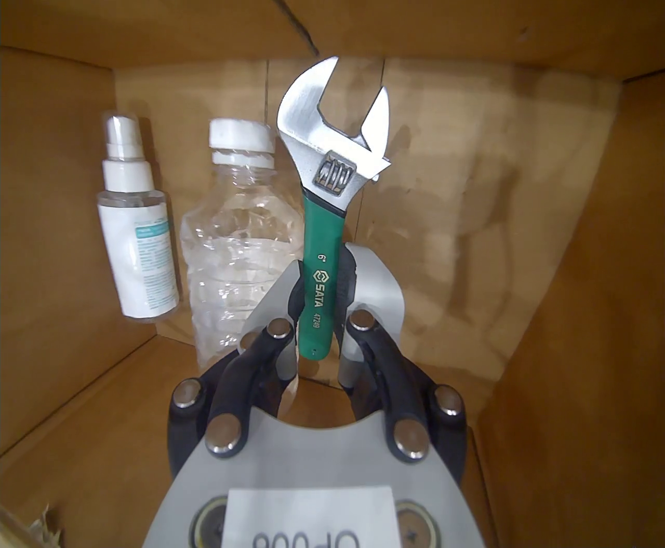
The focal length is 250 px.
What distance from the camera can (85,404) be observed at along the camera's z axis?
16.5 cm

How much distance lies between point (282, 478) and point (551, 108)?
17.1 centimetres

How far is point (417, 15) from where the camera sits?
8.2cm

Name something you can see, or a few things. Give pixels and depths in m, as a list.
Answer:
- small white-capped spray bottle [136, 233]: 0.157 m
- steel adjustable wrench [328, 218]: 0.107 m

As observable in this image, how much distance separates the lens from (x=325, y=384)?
200mm

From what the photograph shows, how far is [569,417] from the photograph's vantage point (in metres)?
0.099

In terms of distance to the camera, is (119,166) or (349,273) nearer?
(349,273)

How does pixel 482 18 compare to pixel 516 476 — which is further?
pixel 516 476

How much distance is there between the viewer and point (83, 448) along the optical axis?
0.139 meters

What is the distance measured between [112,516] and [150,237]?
0.159m

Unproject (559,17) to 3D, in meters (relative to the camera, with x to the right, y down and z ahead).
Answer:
(0.076, -0.079, 0.067)

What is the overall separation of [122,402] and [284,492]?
0.193 meters

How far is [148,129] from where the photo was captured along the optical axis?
15.4 cm

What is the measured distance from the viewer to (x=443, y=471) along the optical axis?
52 millimetres

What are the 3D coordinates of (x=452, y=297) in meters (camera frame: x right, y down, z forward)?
(0.077, 0.021, 0.147)

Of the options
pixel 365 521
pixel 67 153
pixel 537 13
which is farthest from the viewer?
pixel 67 153

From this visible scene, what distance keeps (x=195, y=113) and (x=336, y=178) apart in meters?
0.107

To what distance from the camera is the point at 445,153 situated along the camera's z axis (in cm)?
12.1
